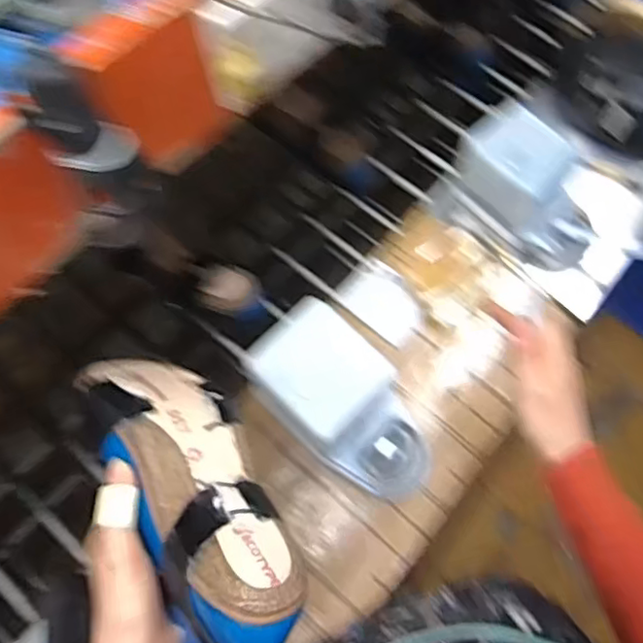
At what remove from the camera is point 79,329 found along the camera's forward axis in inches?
43.72

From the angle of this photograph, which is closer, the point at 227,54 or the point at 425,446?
the point at 227,54

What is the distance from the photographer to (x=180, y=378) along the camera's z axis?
489 millimetres

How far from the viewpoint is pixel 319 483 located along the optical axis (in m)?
0.655

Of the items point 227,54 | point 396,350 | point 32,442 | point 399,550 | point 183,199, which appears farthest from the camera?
point 183,199

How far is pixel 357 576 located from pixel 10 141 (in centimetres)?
51.2

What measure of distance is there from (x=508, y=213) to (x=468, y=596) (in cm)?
41.9

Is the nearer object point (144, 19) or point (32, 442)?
point (144, 19)

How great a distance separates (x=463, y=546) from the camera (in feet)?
4.459

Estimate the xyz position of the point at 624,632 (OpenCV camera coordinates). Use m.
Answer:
(0.214, 0.218, 0.433)

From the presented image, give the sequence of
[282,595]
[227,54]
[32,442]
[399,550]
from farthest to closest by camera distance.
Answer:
1. [32,442]
2. [399,550]
3. [282,595]
4. [227,54]

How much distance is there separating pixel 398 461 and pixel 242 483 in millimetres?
254

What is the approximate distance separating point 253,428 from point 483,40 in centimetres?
63.4

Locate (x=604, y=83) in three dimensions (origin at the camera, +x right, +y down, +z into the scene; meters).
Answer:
(0.397, -0.334, 0.788)

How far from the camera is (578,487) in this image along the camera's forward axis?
45.8 cm

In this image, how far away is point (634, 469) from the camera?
149.2 cm

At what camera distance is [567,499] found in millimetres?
462

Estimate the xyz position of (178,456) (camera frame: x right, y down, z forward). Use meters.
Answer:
(-0.090, 0.084, 0.417)

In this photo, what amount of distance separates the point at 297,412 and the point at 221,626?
0.751 feet

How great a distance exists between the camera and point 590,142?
812 mm

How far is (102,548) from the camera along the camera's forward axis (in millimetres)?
401

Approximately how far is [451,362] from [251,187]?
2.511 feet
